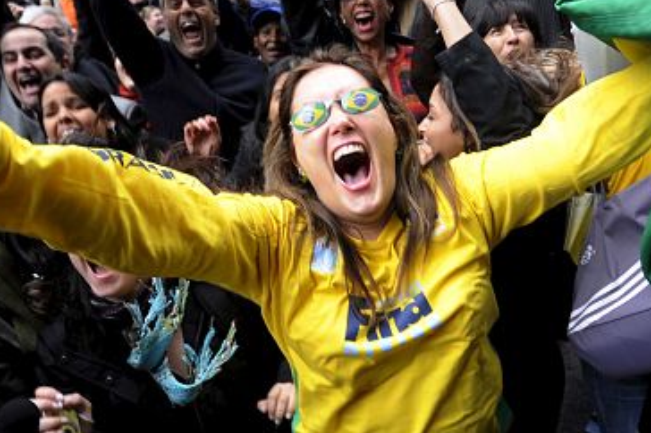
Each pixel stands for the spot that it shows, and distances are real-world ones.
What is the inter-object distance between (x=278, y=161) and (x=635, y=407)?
146cm

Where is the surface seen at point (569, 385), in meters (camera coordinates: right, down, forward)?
(1.40, 0.96, 3.04)

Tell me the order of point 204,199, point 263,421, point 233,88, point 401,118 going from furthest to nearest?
point 233,88 → point 263,421 → point 401,118 → point 204,199

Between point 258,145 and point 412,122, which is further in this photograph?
point 258,145

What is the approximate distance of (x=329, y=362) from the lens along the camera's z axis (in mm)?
1376

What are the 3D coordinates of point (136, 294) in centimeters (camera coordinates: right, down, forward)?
(-60, 25, 186)

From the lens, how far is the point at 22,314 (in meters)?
2.20

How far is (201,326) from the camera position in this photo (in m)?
1.96

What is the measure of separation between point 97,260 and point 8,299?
1387 millimetres

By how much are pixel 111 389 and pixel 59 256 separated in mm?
676

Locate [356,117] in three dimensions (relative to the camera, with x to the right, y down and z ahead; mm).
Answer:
(90, -261, 1428)

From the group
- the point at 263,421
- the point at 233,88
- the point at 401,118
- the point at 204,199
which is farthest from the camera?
the point at 233,88

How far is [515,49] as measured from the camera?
233cm

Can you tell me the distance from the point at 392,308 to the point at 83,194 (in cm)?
74

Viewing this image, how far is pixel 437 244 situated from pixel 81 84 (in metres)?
1.93

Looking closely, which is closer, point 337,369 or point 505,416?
point 337,369

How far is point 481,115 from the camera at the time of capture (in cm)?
170

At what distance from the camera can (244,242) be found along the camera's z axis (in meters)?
1.36

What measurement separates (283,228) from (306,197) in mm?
113

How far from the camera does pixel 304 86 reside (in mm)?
1533

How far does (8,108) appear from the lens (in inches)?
115

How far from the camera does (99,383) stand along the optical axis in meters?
1.77

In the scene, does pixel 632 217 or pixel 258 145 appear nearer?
pixel 632 217
